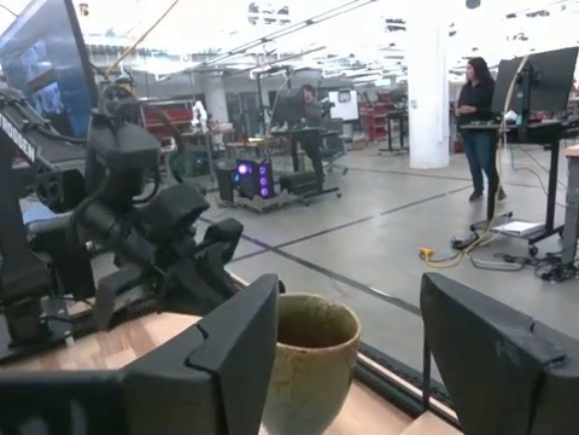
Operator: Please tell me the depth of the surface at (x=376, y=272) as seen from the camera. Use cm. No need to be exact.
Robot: about 264 cm
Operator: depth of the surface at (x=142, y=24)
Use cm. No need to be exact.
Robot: about 477 cm
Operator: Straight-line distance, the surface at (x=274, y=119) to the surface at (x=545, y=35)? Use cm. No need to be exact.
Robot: about 336 cm
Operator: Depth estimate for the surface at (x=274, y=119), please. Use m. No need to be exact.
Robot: about 4.62 m
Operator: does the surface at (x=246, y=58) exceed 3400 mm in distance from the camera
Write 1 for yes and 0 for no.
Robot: 1
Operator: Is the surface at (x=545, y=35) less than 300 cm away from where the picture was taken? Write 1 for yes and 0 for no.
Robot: 0
